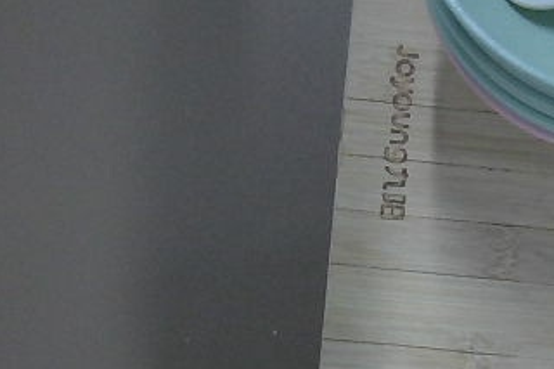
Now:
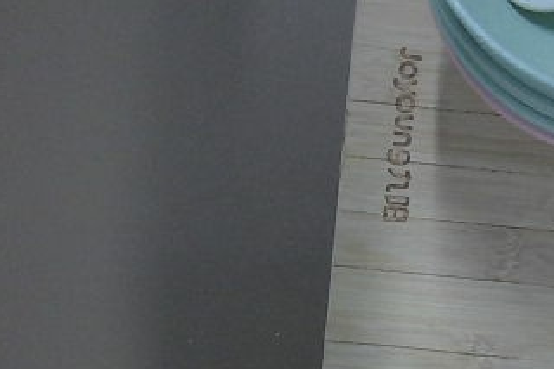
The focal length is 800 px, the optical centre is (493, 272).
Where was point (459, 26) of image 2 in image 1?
[455, 23]
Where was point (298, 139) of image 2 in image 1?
[295, 137]
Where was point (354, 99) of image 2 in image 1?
[351, 97]
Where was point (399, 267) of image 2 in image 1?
[396, 265]
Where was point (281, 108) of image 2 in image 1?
[278, 106]
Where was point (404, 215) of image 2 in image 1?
[401, 213]
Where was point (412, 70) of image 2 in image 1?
[409, 68]
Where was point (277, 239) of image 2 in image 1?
[275, 238]
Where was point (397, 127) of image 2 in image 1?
[393, 125]
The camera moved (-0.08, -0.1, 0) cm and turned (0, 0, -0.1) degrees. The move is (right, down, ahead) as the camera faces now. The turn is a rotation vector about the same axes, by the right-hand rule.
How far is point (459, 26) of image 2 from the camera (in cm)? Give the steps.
Match in image 1: (455, 23)
Lens distortion: small
Corrected for the turn = (455, 23) rotated by (0, 0, 0.1) degrees = (455, 23)
Parallax in x = 455 - 459 = -4 px, too small to triangulate
Depth: about 22.7 cm
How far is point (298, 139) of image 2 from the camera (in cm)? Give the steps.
Match in image 1: (295, 137)
Lens distortion: small
Corrected for the turn = (295, 137) rotated by (0, 0, 0.1) degrees = (295, 137)
Parallax in x = 295 - 298 = -3 px, too small to triangulate
Depth: about 33.8 cm
